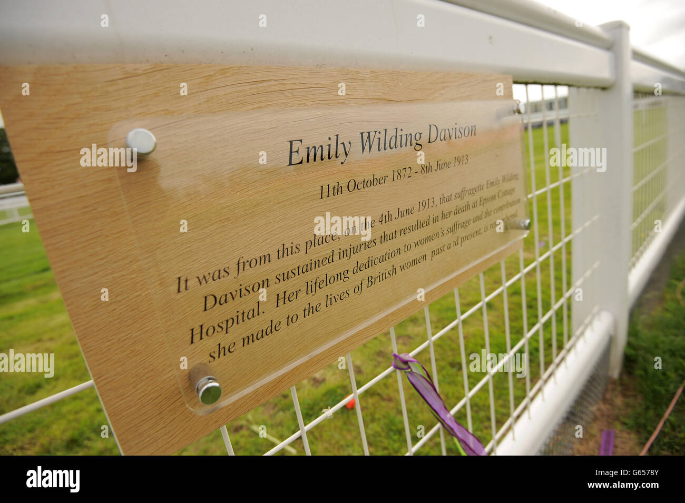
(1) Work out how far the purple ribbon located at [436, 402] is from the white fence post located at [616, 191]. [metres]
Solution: 1.020 metres.
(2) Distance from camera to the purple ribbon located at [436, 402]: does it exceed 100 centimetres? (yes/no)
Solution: No.
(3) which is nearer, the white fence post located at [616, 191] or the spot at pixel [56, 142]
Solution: The spot at pixel [56, 142].
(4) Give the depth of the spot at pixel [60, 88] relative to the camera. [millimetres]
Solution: 441 millimetres.
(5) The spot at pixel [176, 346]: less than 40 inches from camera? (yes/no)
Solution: Yes.
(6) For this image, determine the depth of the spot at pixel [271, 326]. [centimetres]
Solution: 54.8 centimetres.
